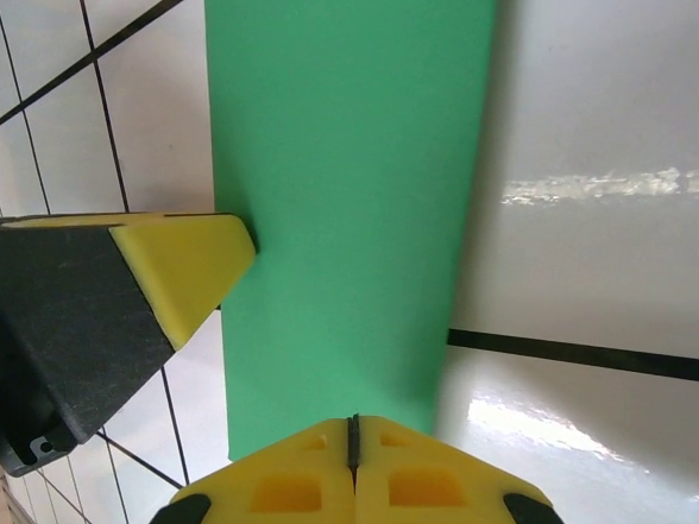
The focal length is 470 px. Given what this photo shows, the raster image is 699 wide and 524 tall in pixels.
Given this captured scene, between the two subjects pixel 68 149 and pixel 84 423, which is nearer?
pixel 84 423

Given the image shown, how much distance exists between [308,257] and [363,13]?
0.062 m

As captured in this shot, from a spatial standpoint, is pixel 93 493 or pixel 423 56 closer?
pixel 423 56

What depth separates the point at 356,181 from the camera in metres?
0.115

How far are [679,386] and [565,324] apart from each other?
2.0 centimetres

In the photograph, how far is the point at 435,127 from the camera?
0.323 ft

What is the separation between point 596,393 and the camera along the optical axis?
8.9cm

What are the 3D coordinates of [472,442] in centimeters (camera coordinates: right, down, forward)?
(2.9, 4.3, 11.0)

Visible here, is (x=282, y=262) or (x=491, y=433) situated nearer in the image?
(x=491, y=433)

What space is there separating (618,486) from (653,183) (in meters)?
0.058

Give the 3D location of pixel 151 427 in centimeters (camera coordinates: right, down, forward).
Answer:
(-10.2, 8.5, 23.7)

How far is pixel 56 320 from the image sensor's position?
11.1 cm

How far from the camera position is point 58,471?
395 mm

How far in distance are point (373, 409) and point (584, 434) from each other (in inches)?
2.13

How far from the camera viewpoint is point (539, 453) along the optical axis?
10.0 centimetres

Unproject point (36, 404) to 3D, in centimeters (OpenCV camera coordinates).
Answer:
(-8.3, 3.8, 12.2)

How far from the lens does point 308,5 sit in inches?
4.43

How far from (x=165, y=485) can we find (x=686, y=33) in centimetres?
27.3

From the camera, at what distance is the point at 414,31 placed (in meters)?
0.096

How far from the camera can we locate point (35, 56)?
0.742 ft

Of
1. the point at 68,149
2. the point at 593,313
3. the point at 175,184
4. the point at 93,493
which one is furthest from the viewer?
the point at 93,493

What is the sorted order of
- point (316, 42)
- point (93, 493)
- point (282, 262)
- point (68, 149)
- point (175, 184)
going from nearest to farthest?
point (316, 42)
point (282, 262)
point (175, 184)
point (68, 149)
point (93, 493)

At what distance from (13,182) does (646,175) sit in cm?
34.1
